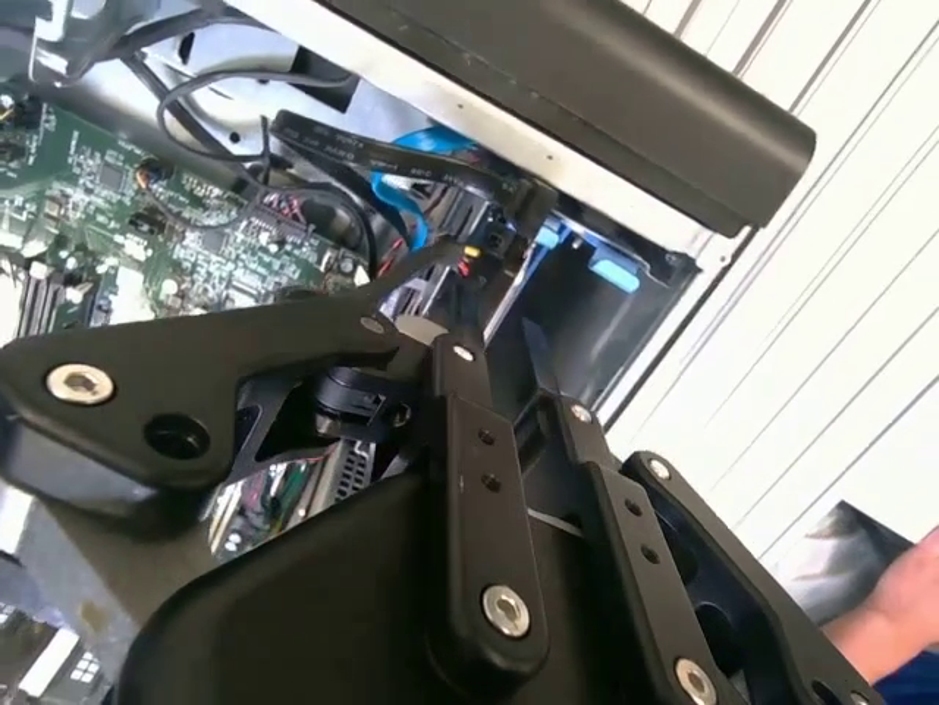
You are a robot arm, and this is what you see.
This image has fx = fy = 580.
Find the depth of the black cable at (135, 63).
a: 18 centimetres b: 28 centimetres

b

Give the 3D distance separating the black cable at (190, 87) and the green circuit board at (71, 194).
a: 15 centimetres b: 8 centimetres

a

